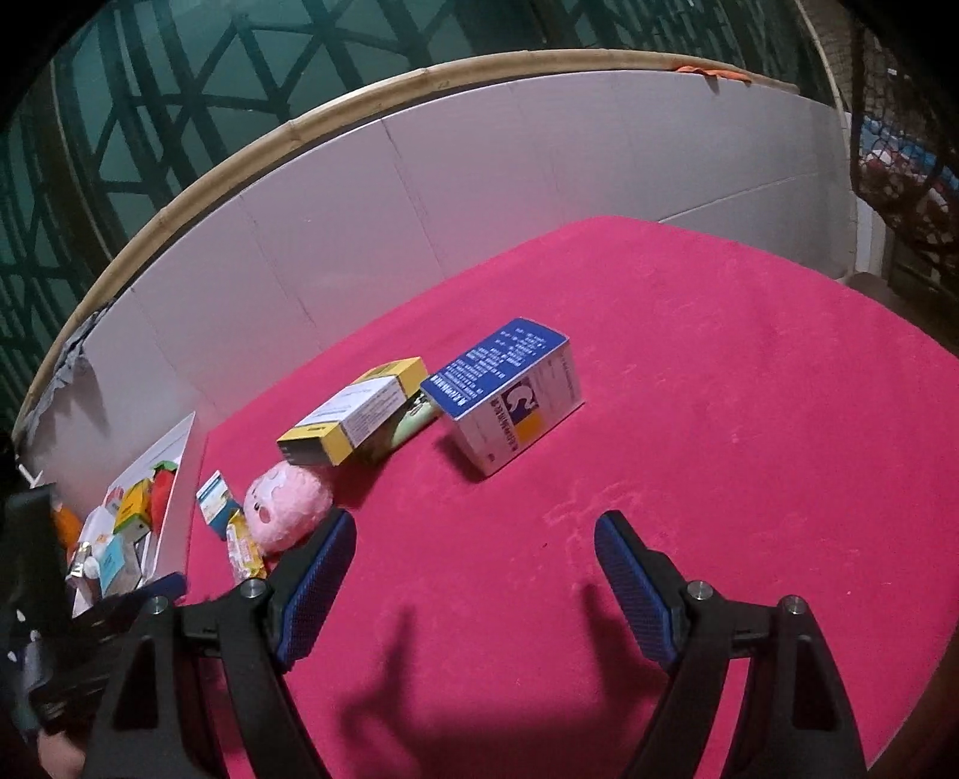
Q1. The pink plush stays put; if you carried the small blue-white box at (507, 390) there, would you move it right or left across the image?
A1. Left.

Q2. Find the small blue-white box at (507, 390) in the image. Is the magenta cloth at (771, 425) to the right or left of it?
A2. Right.

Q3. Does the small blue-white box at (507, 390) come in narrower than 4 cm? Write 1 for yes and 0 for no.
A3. 0

